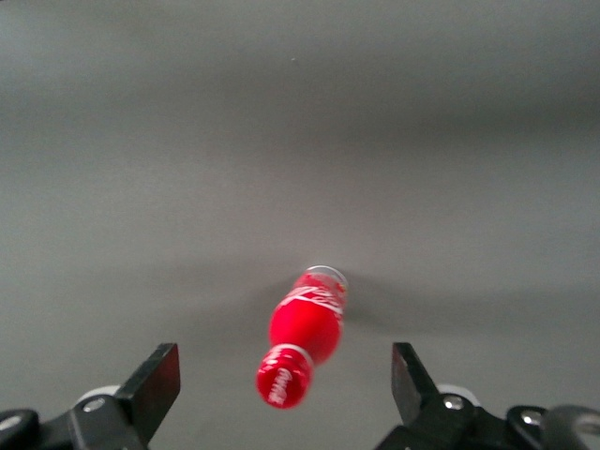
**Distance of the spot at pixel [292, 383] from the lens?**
18 centimeters

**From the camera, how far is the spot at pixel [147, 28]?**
35 centimeters

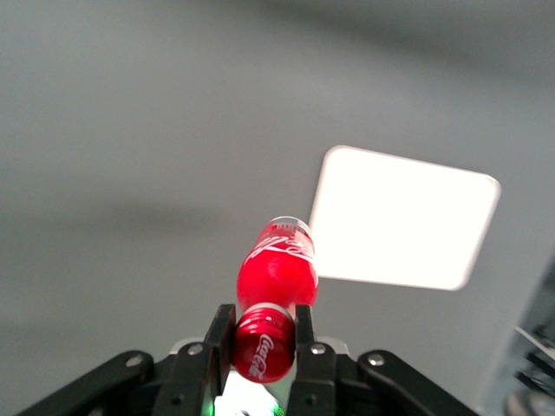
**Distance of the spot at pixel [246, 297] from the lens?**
19 centimeters

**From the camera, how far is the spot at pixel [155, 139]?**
53 centimeters

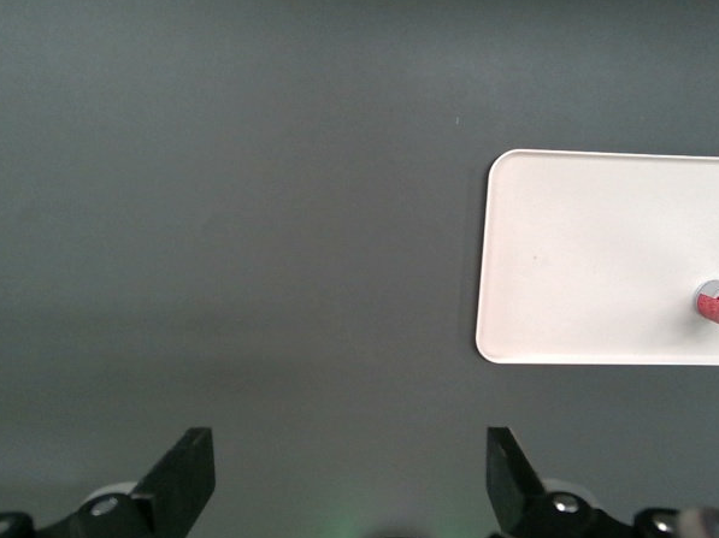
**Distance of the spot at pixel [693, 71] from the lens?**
48 centimeters

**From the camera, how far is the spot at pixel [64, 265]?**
52 centimeters

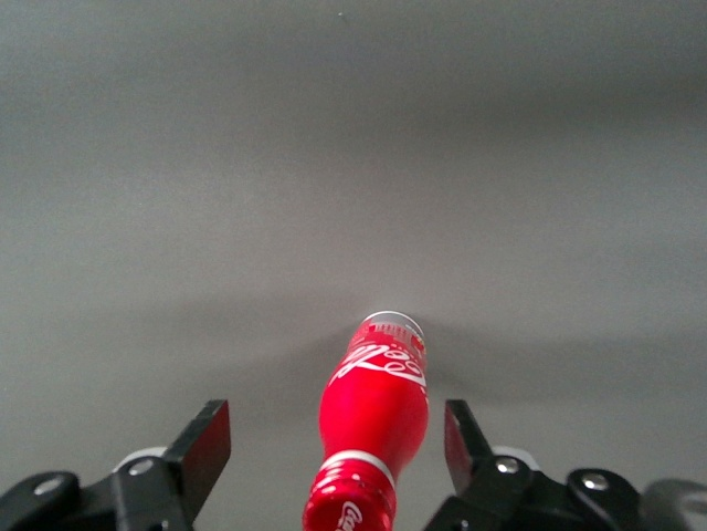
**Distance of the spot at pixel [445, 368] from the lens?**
31 centimeters

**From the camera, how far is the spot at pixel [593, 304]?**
29 centimeters

